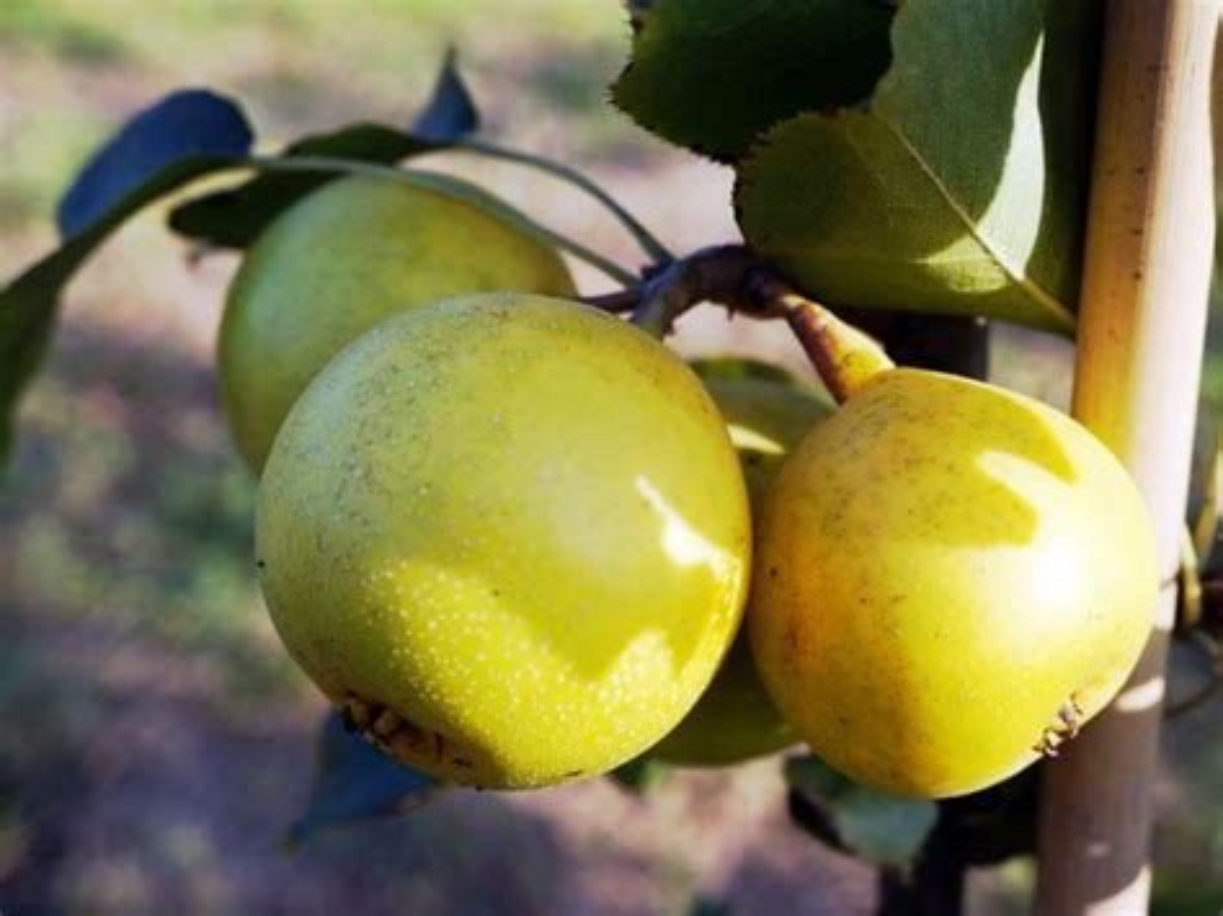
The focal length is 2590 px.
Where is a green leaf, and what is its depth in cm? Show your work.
Position in the image: (334, 145)
Edges: (179, 233), (470, 96)
Size in pixels = sqrt((470 - 179)^2 + (233 - 96)^2) = 322 px
Real size ≈ 5.8 cm
Distance = focal length * real size / size in pixels = 2590 * 5.8 / 322 = 46.7 cm
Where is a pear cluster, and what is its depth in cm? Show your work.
Position in the image: (654, 527)
Edges: (228, 403), (1133, 659)
Size in pixels = sqrt((1133 - 228)^2 + (659 - 403)^2) = 941 px
Real size ≈ 12.4 cm
Distance = focal length * real size / size in pixels = 2590 * 12.4 / 941 = 34.1 cm
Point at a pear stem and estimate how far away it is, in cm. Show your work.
Position in the image: (754, 300)
Edges: (592, 298), (894, 365)
Size in pixels = sqrt((894 - 592)^2 + (365 - 298)^2) = 309 px
Real size ≈ 4.6 cm
Distance = focal length * real size / size in pixels = 2590 * 4.6 / 309 = 38.6 cm
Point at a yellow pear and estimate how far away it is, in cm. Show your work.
Position in the image: (504, 537)
Edges: (334, 362), (679, 718)
Size in pixels = sqrt((679 - 334)^2 + (718 - 362)^2) = 496 px
Real size ≈ 6.4 cm
Distance = focal length * real size / size in pixels = 2590 * 6.4 / 496 = 33.4 cm
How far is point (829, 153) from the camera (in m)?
0.354
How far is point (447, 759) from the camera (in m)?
0.346
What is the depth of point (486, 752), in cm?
33.9
